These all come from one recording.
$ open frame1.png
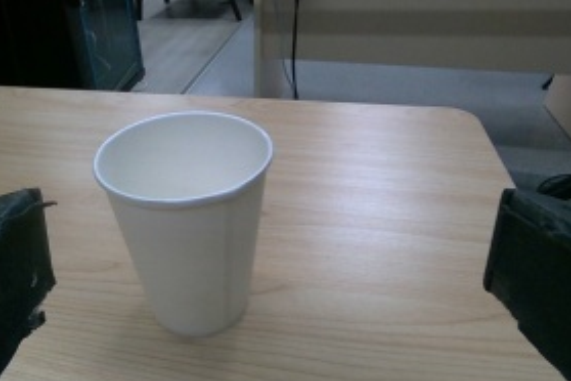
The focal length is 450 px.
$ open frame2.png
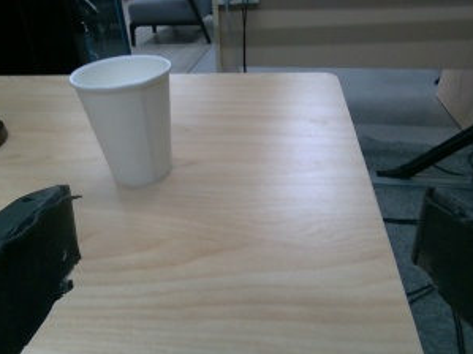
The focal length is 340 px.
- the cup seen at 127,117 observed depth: 9.7 inches.
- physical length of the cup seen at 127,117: 4.2 inches.
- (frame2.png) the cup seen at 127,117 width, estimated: 2.4 inches.
